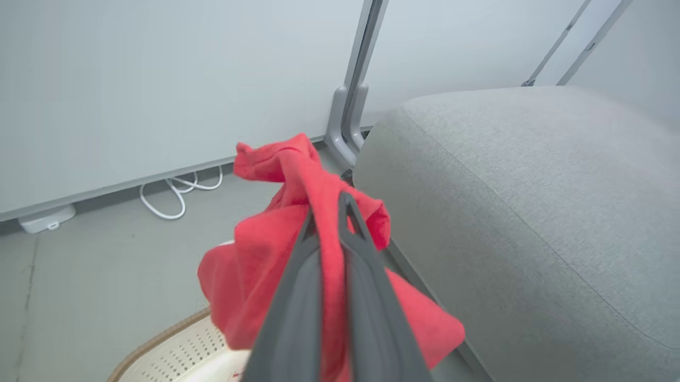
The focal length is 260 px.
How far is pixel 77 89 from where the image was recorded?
1.318 ft

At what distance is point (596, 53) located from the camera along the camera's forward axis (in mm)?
1045

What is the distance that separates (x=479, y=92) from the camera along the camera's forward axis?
59.4 cm

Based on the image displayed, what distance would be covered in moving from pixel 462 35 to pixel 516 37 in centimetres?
32.2

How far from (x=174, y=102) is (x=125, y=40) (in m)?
0.128

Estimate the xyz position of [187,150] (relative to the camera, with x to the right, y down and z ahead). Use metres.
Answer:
(-0.350, -0.074, 0.593)

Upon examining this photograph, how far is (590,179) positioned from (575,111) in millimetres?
299

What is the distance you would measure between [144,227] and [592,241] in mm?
808

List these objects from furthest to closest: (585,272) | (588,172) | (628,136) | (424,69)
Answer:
(424,69), (628,136), (588,172), (585,272)

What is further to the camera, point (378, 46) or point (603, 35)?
point (603, 35)

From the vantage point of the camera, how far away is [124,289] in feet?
1.589

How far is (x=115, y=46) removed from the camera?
0.393 m

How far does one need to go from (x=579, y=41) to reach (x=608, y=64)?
6.30 inches

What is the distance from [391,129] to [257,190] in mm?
410

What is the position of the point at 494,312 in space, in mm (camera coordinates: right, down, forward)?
(223, 187, 367)

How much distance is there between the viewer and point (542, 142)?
0.440 metres

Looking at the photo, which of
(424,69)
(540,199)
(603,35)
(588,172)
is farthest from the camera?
(603,35)

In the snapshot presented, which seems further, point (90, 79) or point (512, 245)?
point (90, 79)

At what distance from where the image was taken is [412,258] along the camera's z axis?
50.3 centimetres

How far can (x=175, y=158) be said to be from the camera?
1.928 ft

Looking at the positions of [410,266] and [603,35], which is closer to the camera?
[410,266]

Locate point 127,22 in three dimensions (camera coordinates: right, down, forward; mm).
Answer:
(-328, -249, 381)

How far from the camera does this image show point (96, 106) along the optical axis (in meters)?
0.433
